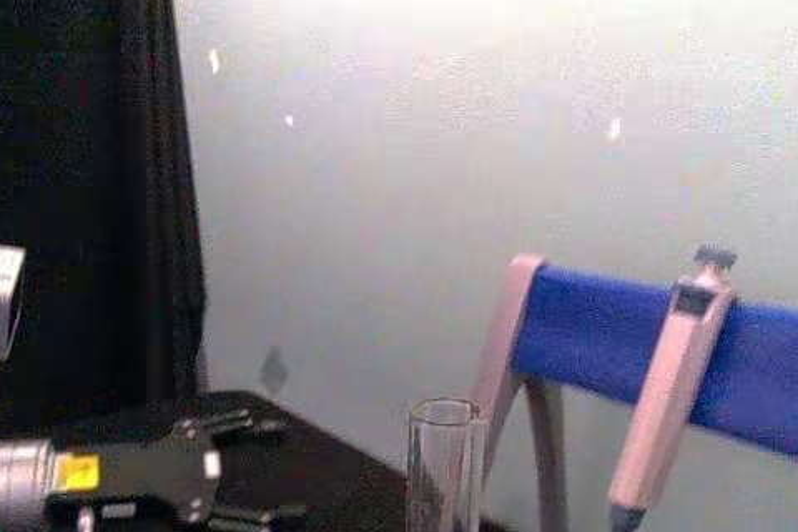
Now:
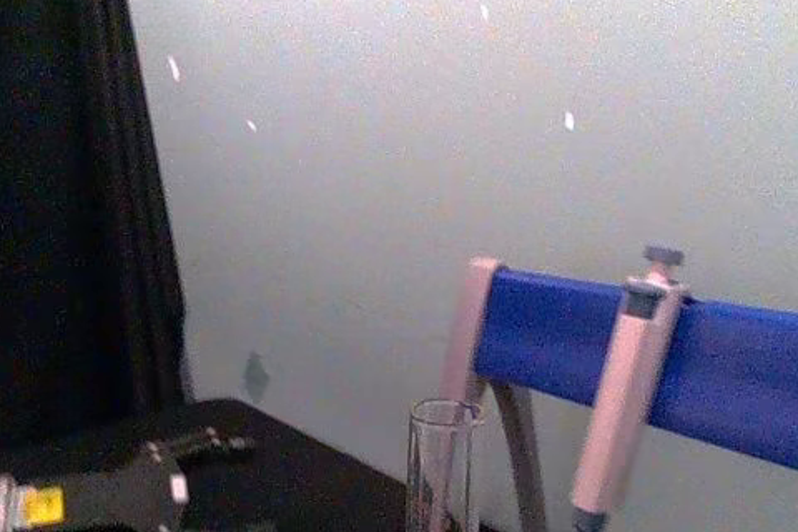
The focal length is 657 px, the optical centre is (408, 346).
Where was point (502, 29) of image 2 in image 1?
[551, 35]
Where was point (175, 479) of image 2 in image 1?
[209, 455]
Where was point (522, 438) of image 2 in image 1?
[551, 437]
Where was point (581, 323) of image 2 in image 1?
[625, 322]
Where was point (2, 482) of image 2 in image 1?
[42, 446]
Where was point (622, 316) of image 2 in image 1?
[670, 316]
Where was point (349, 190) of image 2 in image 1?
[384, 188]
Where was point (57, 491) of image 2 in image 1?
[93, 459]
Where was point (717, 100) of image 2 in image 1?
[765, 113]
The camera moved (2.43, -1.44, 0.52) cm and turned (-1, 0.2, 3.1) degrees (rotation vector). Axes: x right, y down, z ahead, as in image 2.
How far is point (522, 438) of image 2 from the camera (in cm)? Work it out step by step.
Same point in image 1: (551, 437)
Lens distortion: small
Without the rotation = (551, 437) rotated by (1, -0.2, -3.1) degrees = (553, 418)
Disparity in x = 553 - 522 = 31 px
Pixels from centre = 553 - 408 = 145 px
Depth = (focal length * move right - pixels from centre * move ahead) / disparity = (657 * 2.43 - 145 * 0.52) / 31 = (1596.51 - 75.4) / 31 = 1521.11 / 31 = 49.1 cm
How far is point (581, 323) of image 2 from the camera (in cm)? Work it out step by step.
Same point in image 1: (625, 322)
Lens distortion: small
Without the rotation = (625, 322) rotated by (1, -0.2, -3.1) degrees = (621, 299)
Disparity in x = 621 - 581 = 40 px
Pixels from centre = 621 - 408 = 213 px
Depth = (focal length * move right - pixels from centre * move ahead) / disparity = (657 * 2.43 - 213 * 0.52) / 40 = (1596.51 - 110.76) / 40 = 1485.75 / 40 = 37.1 cm
